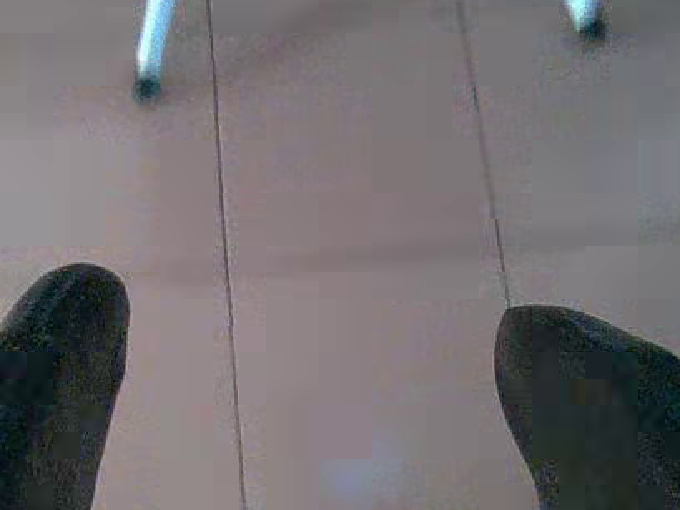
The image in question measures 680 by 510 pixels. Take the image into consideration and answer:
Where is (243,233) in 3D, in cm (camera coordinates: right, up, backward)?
(-10.7, 2.4, -72.9)

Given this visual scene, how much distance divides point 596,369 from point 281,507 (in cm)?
63.7

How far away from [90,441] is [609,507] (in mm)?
61

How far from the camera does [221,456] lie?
673mm

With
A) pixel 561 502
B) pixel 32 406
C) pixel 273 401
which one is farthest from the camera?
pixel 273 401

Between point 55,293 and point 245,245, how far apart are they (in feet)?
2.119

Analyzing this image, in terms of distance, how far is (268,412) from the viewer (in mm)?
686

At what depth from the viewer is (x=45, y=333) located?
0.245ft

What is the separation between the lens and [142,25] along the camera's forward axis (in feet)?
2.571

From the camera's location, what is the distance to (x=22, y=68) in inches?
30.22

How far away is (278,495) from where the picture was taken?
2.188 feet

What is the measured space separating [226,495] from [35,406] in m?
0.646

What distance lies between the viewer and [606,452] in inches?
3.02

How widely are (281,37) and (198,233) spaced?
25.4 centimetres

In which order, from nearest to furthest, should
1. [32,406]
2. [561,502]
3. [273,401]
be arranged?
[32,406] < [561,502] < [273,401]

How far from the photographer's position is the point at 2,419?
62 mm

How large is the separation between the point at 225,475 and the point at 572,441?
0.635 metres

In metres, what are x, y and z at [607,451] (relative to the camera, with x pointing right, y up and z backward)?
(0.029, -0.021, -0.076)

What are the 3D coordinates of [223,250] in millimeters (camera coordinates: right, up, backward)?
(-128, 6, -724)

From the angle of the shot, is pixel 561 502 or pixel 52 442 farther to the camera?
pixel 561 502

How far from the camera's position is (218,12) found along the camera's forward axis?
2.598 feet

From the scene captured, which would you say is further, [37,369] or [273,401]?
[273,401]
